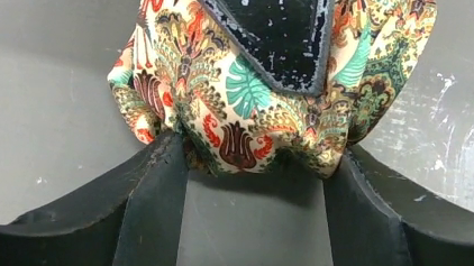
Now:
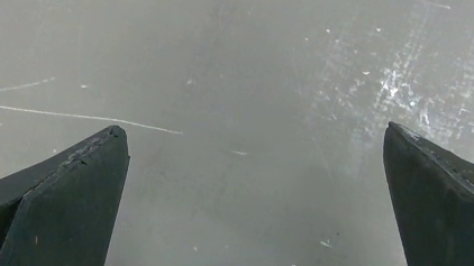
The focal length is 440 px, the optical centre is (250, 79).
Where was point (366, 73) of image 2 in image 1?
hidden
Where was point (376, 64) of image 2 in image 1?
hidden
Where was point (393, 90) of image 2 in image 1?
hidden
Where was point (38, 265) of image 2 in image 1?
on the gripper
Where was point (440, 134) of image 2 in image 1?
hidden
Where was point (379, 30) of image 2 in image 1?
hidden
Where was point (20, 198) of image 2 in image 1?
on the gripper
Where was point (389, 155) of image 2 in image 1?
on the gripper
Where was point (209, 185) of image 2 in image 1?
out of view
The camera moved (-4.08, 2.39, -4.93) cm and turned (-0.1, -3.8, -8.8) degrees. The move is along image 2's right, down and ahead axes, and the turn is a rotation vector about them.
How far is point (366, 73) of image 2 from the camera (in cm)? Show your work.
In image 1: hidden, so can't triangulate
Depth ≈ 20.3 cm
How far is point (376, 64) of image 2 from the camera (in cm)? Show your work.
In image 1: hidden, so can't triangulate
Depth ≈ 20.3 cm
